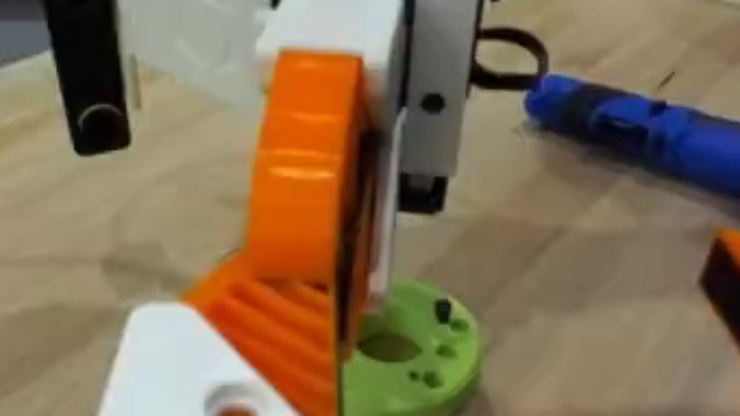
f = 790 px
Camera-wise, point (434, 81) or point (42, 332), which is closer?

Point (434, 81)

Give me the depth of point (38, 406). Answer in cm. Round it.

35 centimeters

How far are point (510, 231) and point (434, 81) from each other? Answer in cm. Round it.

23 centimeters

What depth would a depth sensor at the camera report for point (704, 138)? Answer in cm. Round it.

48 centimeters

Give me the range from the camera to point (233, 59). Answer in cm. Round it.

28 centimeters

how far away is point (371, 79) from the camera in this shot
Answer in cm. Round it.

19 centimeters

